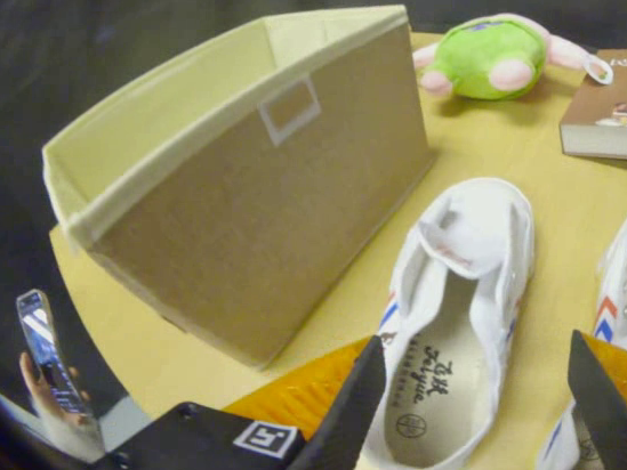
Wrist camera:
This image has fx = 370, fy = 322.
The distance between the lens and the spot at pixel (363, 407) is one hundred seventeen millimetres.
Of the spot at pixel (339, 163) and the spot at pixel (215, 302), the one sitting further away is the spot at pixel (339, 163).
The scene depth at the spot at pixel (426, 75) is three hundred ninety millimetres.
